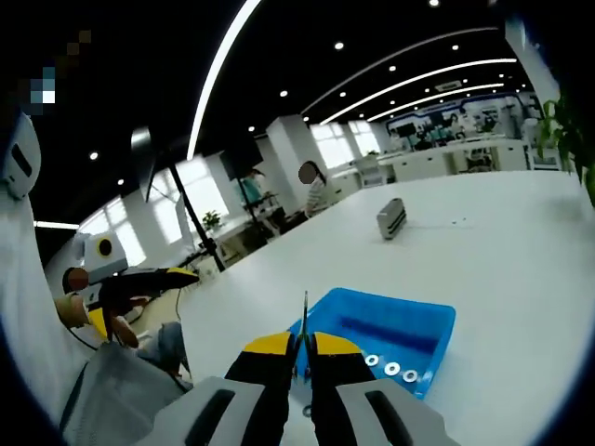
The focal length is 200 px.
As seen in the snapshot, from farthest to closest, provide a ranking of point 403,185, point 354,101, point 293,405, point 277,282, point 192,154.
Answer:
point 354,101 → point 192,154 → point 403,185 → point 277,282 → point 293,405

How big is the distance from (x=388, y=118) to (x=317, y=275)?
7.123m

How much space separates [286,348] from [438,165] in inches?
104.41

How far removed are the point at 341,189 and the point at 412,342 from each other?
11.469 ft

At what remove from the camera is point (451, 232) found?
1.102 ft

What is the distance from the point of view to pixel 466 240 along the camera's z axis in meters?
0.286

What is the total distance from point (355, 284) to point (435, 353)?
227 mm

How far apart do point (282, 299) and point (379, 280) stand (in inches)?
7.68

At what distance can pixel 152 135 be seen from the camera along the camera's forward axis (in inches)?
18.19

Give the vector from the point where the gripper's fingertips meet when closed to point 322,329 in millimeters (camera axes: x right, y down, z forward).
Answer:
(25, 59, 114)

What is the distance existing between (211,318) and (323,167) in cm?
438.6

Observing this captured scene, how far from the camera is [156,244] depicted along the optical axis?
346.7cm

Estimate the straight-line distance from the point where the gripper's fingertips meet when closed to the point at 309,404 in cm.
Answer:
12.0

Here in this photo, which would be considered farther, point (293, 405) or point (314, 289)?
point (314, 289)

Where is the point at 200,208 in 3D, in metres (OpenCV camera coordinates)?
(-2.272, -0.669, 4.037)

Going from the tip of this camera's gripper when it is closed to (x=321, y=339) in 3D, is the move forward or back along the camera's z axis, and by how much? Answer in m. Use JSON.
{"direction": "back", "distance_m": 0.033}

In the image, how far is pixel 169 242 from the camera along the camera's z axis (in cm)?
363.5

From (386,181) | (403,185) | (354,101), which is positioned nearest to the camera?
(403,185)

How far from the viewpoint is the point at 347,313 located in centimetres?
25.0

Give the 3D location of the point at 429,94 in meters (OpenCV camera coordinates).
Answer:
(3.802, -4.218, 3.627)

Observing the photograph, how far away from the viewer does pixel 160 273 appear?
214mm

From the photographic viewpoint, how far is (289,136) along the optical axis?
381.4cm

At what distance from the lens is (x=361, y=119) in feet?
18.006

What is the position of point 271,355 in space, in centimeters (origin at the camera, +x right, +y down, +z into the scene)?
(-1.2, 5.0, 7.3)

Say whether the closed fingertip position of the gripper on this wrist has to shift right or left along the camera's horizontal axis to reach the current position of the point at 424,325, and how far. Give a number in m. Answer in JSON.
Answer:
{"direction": "right", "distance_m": 0.127}

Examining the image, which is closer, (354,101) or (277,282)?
(277,282)

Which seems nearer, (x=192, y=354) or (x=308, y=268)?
(x=192, y=354)
